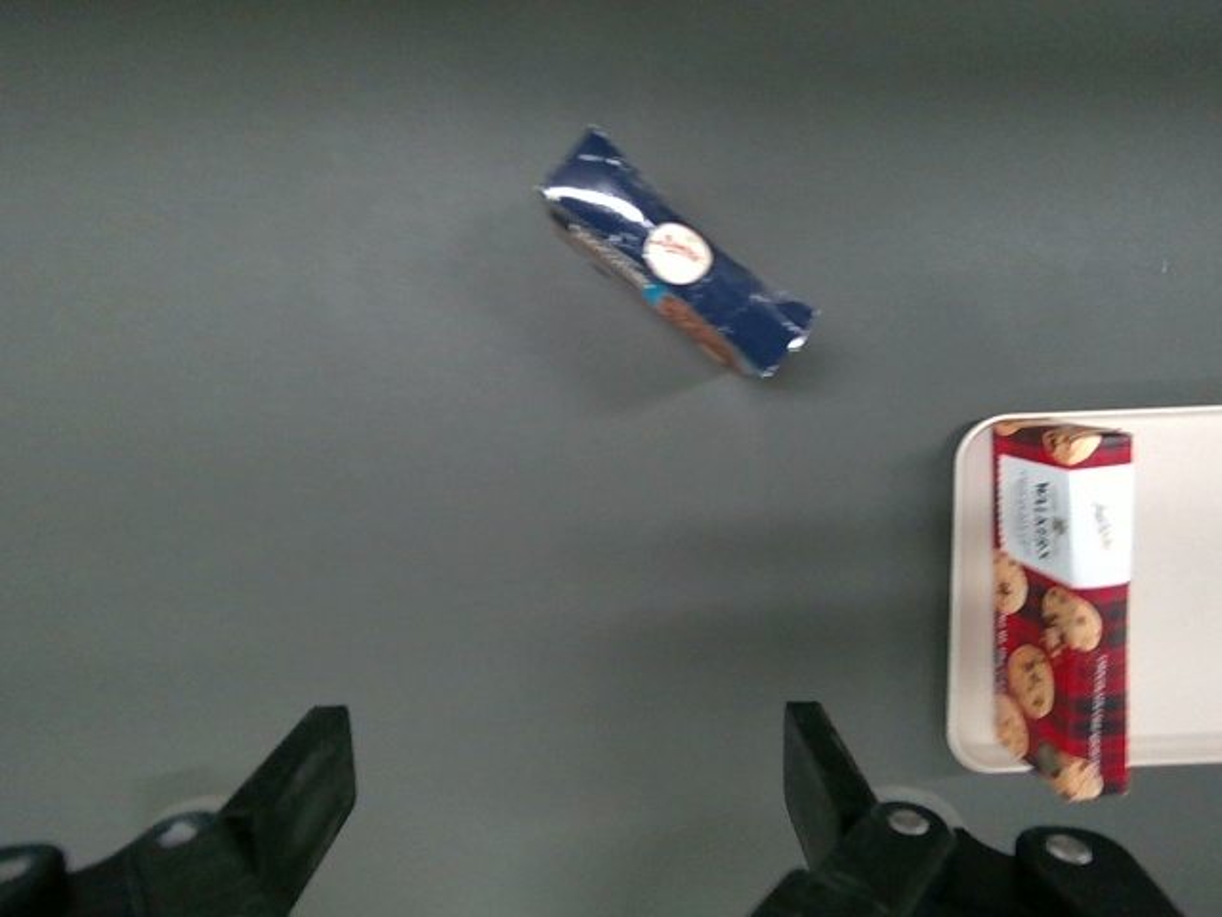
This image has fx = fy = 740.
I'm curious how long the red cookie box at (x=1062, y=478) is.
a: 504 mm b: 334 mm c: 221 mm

c

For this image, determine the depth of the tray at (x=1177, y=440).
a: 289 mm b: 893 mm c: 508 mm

c

